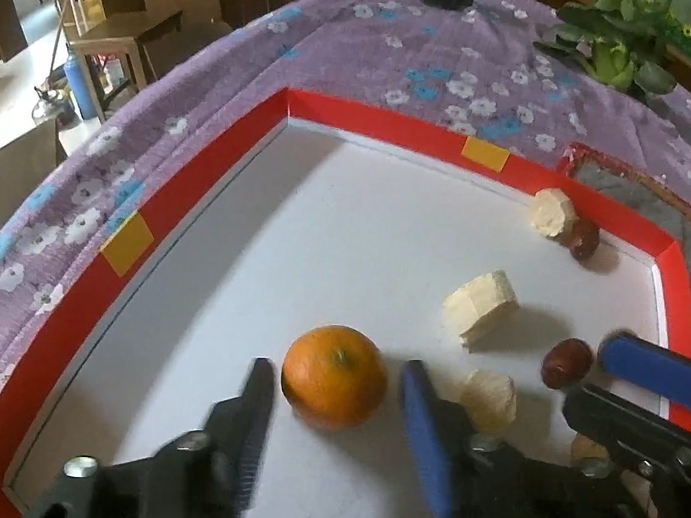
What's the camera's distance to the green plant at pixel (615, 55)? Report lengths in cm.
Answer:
28.7 cm
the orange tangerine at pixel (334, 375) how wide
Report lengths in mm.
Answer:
31 mm
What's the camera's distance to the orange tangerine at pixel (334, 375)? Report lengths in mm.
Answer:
103 mm
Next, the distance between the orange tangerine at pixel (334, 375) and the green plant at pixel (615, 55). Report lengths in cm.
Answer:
45.7 cm
